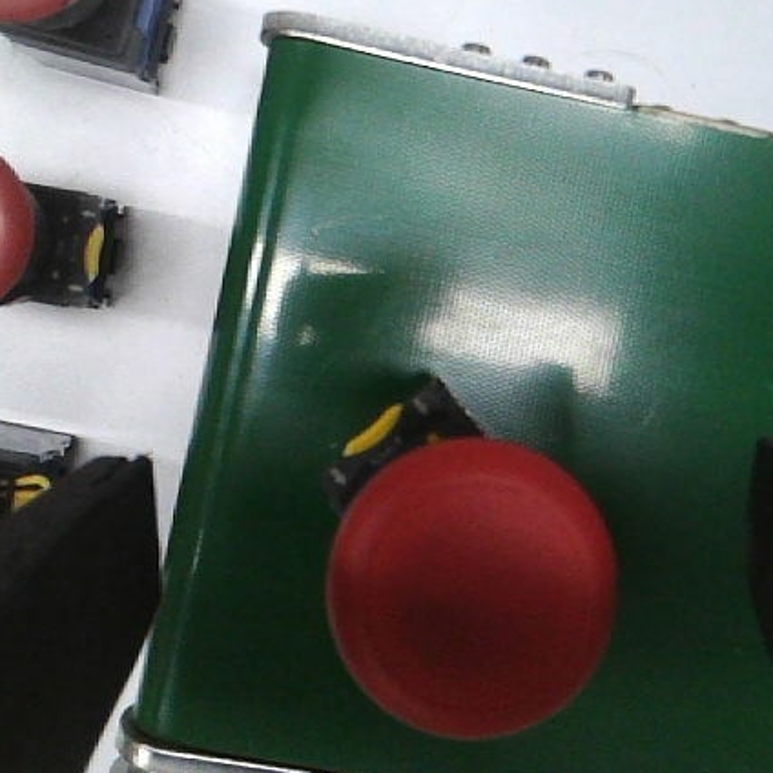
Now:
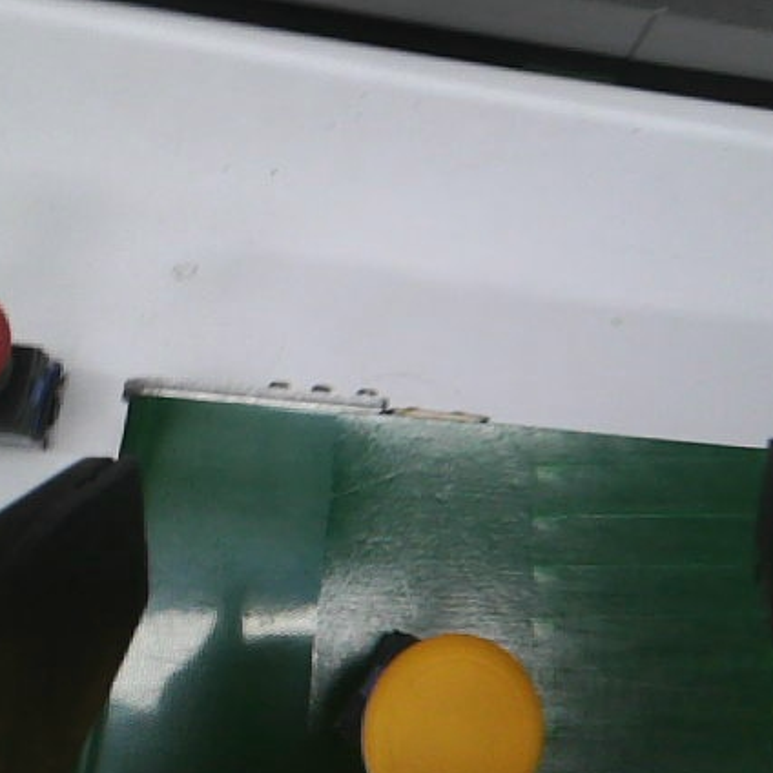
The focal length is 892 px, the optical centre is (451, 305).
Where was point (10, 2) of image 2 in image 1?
out of view
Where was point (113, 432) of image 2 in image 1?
[249, 84]
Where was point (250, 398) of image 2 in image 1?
[441, 63]
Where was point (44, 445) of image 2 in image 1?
[156, 89]
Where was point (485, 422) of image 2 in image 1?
[771, 139]
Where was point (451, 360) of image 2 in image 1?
[693, 40]
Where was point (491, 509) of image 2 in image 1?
[763, 264]
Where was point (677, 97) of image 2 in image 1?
out of view
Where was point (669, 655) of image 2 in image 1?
out of view
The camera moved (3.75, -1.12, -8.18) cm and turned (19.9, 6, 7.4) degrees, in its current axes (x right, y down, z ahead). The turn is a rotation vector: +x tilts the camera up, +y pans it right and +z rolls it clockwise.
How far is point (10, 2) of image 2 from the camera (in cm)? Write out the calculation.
In image 1: out of view, so can't triangulate
Depth ≈ 38.3 cm
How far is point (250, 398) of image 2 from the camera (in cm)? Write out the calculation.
In image 1: (441, 63)
Lens distortion: small
With the camera's turn undone = (441, 63) rotated by (-19.9, -6, -7.4) degrees = (338, 387)
Disparity in x = 338 - 250 = 88 px
Pixels from centre = 338 - 451 = -113 px
Depth = (focal length * move right - pixels from centre * move ahead) / disparity = (892 * 3.75 - (-113) * (-8.18)) / 88 = (3345 - 924.34) / 88 = 2420.66 / 88 = 27.5 cm
